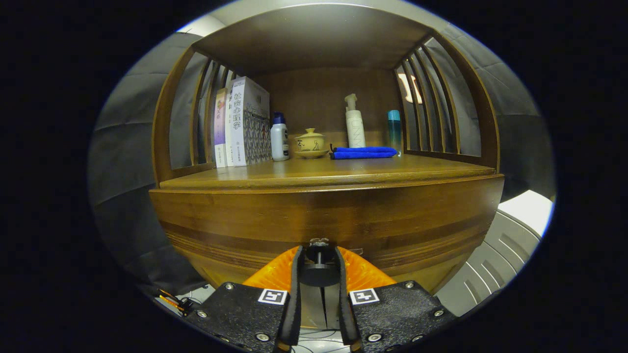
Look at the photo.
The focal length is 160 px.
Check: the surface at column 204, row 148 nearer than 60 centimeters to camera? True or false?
True
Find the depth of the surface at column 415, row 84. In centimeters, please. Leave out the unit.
29.6
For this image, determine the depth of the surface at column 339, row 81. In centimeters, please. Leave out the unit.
41.9
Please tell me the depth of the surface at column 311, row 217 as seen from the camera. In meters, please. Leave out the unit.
0.149
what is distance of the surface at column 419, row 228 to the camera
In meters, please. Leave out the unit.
0.145
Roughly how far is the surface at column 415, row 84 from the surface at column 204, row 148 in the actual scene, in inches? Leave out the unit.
22.5
